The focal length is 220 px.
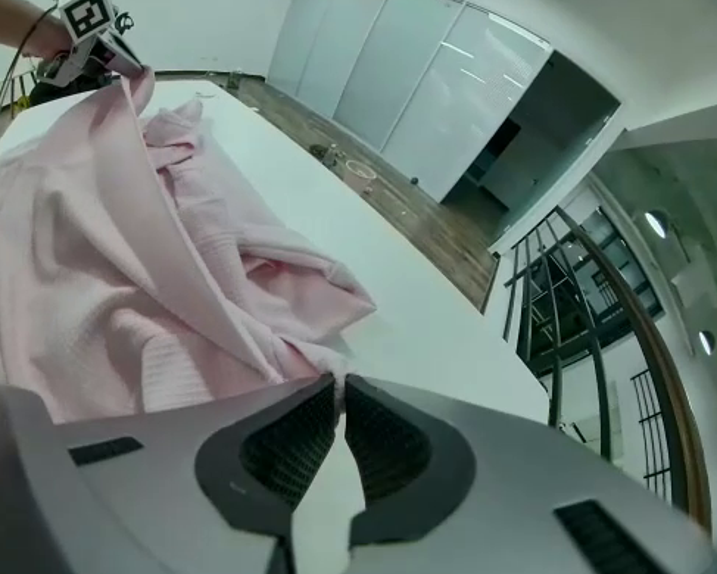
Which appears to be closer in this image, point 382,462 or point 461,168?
point 382,462

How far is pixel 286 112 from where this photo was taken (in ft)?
8.556

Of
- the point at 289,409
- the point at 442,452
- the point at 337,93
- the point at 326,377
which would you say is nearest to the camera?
the point at 442,452

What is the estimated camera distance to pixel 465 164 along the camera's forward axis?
240.8cm

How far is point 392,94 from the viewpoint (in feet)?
7.523

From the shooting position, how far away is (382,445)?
79mm

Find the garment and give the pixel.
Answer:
(128,271)

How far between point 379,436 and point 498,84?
3236 mm

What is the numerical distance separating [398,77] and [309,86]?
1437 mm

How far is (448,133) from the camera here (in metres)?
2.296

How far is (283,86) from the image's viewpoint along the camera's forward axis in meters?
2.746

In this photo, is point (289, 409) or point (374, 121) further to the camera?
point (374, 121)

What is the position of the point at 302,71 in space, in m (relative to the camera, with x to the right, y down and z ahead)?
(-0.816, -3.365, 2.495)

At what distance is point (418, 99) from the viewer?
219.9cm

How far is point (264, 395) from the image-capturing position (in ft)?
0.276

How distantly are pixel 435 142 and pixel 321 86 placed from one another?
76.08 inches

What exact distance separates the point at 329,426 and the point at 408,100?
3.305m

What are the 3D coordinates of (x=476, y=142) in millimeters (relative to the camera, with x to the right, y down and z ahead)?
(1450, -1699, 2201)
